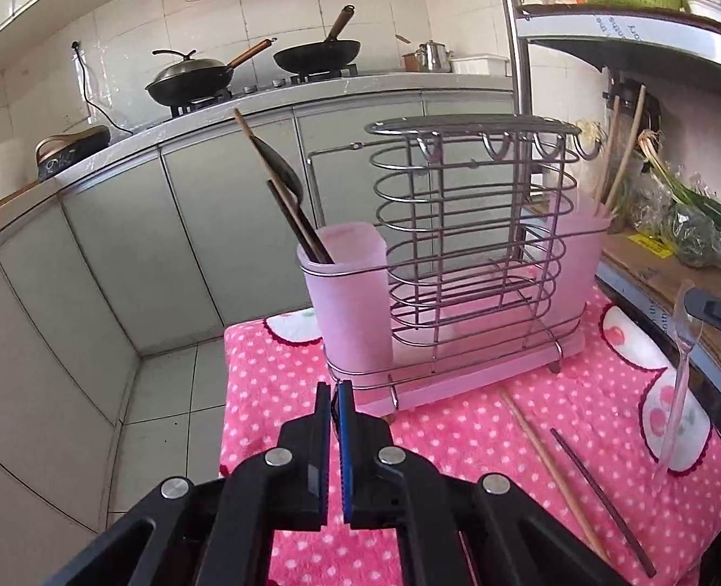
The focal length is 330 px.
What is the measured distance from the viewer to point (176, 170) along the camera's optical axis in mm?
806

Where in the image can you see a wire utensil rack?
(468,243)

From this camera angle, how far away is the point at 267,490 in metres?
0.06

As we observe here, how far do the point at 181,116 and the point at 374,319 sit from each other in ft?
2.88

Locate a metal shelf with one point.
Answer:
(663, 43)

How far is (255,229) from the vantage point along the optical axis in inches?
38.52

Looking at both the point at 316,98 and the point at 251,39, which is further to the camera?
the point at 251,39

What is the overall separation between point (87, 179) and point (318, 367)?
3.089ft

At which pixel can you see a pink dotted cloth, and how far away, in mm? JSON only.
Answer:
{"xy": [446, 444], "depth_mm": 264}

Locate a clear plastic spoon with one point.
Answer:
[679,368]

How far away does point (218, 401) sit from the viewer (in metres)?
0.92

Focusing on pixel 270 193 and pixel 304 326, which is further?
pixel 270 193

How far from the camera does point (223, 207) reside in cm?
91.0

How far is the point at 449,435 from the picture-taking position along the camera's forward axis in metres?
0.27

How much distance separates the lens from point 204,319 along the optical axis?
3.573 feet

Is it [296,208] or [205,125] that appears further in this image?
[205,125]

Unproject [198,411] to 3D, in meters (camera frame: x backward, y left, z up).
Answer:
(-0.892, 0.492, -0.361)

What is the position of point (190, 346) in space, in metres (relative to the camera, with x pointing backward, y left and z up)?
(-1.139, 0.642, -0.200)

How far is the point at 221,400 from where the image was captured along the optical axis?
3.028ft

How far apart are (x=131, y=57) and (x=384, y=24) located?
3.751 feet

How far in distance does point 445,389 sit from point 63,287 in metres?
1.01
